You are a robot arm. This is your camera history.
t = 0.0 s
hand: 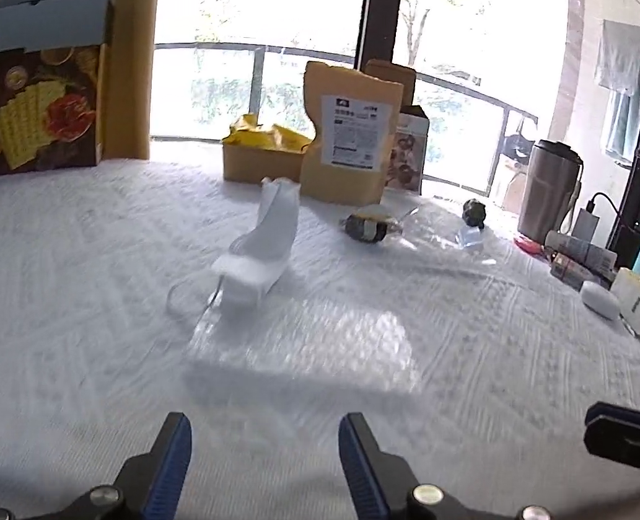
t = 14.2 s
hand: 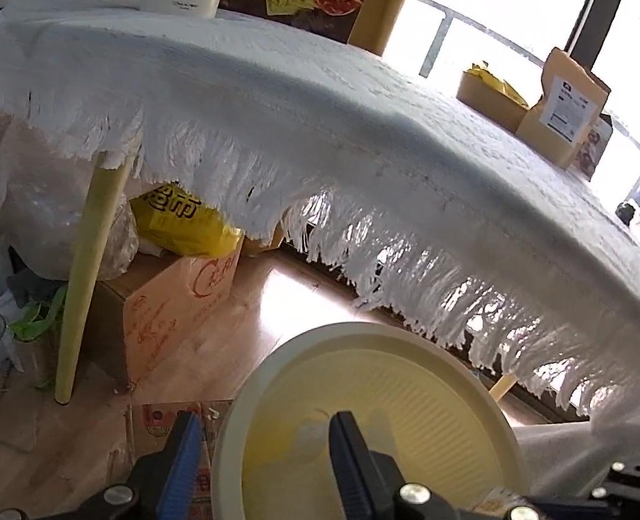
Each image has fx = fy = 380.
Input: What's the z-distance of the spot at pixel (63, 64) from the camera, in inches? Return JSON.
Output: {"answer_in": 9.2}
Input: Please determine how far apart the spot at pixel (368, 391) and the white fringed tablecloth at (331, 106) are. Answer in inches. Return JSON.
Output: {"answer_in": 8.2}
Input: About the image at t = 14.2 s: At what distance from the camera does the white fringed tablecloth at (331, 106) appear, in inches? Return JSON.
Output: {"answer_in": 8.4}
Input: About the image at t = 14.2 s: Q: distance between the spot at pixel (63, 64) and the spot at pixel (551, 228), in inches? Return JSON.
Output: {"answer_in": 14.8}
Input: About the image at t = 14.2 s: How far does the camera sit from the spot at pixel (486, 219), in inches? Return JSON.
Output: {"answer_in": 8.5}
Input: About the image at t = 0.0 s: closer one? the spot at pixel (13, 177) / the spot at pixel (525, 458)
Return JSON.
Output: {"answer": "spot at pixel (525, 458)"}
